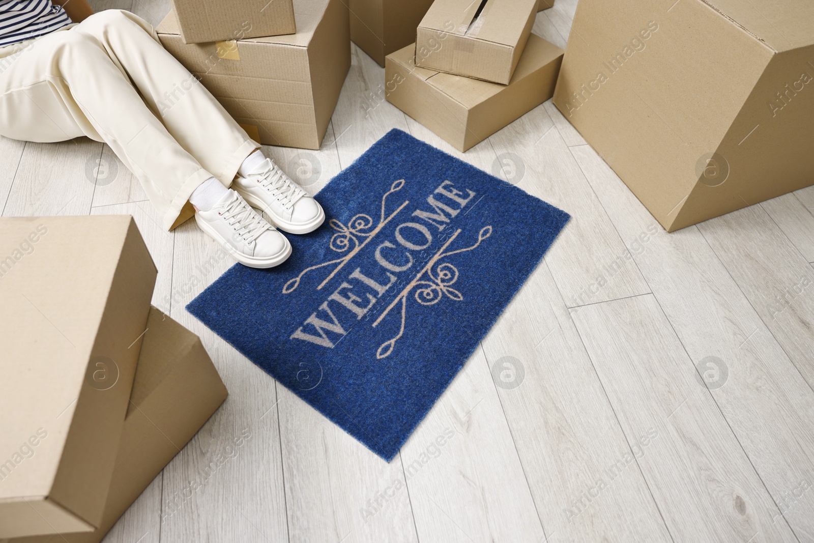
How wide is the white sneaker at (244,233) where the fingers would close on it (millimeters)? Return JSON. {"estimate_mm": 98}
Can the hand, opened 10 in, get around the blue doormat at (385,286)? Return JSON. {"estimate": false}
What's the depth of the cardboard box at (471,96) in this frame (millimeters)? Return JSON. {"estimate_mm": 1431}
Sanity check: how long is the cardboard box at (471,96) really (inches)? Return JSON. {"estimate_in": 15.8}
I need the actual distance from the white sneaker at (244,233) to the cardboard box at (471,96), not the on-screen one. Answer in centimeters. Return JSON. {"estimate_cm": 60.0}
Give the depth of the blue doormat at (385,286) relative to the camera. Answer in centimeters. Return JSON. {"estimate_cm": 125.6}
